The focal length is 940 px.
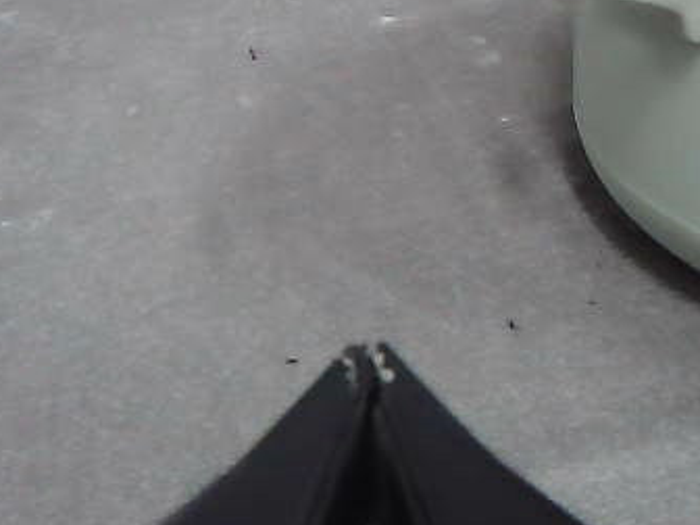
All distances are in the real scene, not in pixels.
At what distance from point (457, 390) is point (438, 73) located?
0.214 metres

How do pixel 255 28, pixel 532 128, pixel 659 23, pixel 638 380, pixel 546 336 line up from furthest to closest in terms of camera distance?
pixel 255 28 → pixel 532 128 → pixel 546 336 → pixel 638 380 → pixel 659 23

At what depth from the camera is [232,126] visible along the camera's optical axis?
447 mm

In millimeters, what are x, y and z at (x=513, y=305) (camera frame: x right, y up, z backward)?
(55, -14, -319)

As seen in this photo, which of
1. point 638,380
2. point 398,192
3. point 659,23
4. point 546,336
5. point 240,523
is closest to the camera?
point 240,523

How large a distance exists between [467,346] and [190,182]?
162 mm

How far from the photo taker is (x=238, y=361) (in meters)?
0.316

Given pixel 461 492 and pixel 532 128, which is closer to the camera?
pixel 461 492

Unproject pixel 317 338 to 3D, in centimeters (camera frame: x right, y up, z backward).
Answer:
(-1.1, -2.5, -32.0)

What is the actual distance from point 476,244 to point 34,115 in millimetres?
258

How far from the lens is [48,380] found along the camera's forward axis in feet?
1.059

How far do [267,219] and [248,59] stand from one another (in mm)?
156

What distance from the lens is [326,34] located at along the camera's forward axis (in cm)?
51.9

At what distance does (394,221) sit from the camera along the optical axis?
1.202 ft

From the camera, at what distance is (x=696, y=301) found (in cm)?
30.6

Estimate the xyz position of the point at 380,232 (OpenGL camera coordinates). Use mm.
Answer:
(12, 12, -363)

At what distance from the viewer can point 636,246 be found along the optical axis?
1.093 ft

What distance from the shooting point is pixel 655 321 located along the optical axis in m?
0.302

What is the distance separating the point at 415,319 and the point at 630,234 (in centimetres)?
8.6

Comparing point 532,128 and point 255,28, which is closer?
point 532,128

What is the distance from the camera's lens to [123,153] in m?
0.439

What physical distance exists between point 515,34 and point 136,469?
1.004 ft

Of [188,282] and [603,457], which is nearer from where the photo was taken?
[603,457]
